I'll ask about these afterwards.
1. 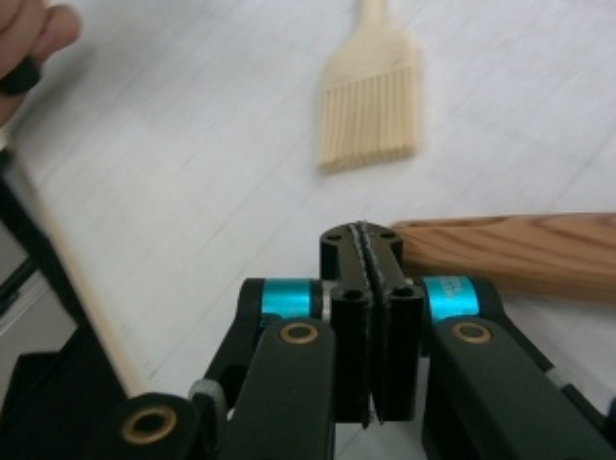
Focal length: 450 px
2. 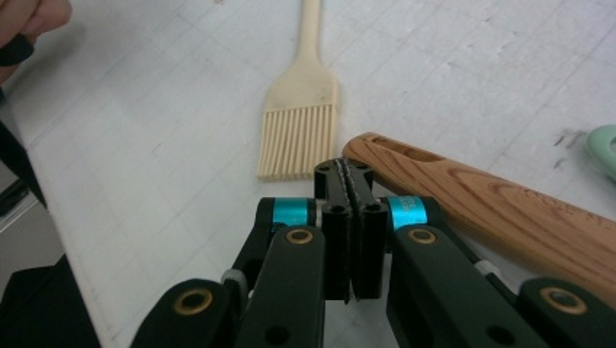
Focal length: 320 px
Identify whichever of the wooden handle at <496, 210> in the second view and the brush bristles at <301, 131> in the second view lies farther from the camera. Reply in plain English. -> The brush bristles is more distant.
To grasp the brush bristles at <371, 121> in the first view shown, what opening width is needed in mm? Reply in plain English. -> Just about 28 mm.
